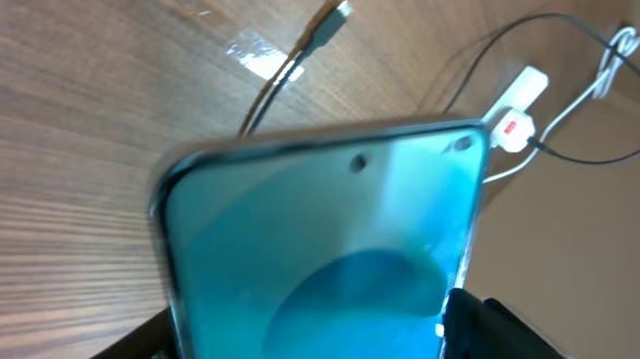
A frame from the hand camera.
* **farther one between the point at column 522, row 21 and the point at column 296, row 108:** the point at column 522, row 21
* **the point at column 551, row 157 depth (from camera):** 80.2 centimetres
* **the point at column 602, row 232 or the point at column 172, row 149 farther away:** the point at column 602, row 232
